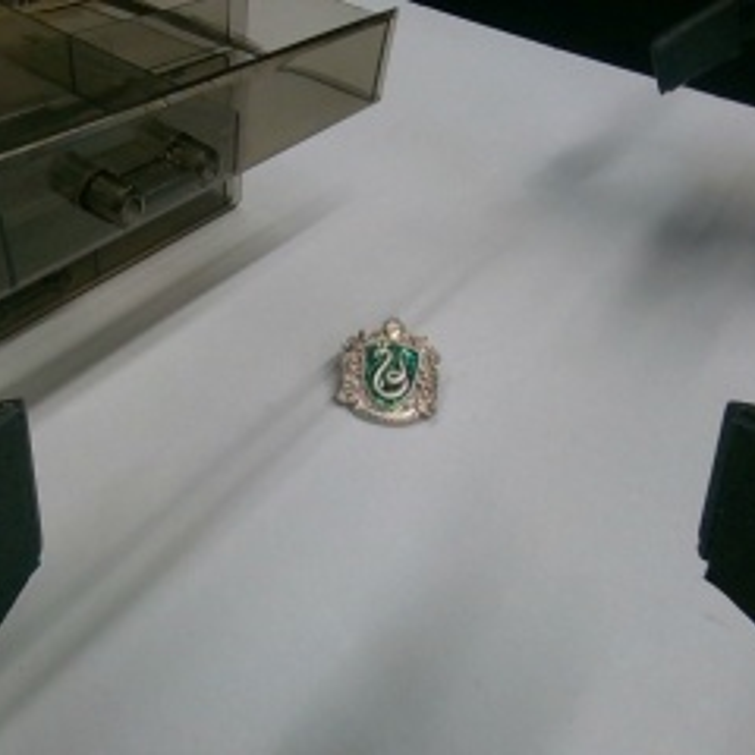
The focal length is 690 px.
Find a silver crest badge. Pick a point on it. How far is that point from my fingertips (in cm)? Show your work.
Where the fingertips would meet: at (366, 423), depth: about 11.4 cm
Silver crest badge: at (388, 357), depth: about 23.2 cm
Ahead = object depth - fingertip depth = 23.2 - 11.4 = 11.8 cm
Right of the fingertips: about 1.8 cm
Down from the fingertips: about -1.5 cm
Total distance = sqrt(ahead^2 + right^2 + down^2) = sqrt(11.8^2 + 1.8^2 + (-1.5)^2) = 12.0 cm
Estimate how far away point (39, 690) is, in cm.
15.7
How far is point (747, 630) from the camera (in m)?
0.19
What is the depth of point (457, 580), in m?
0.19
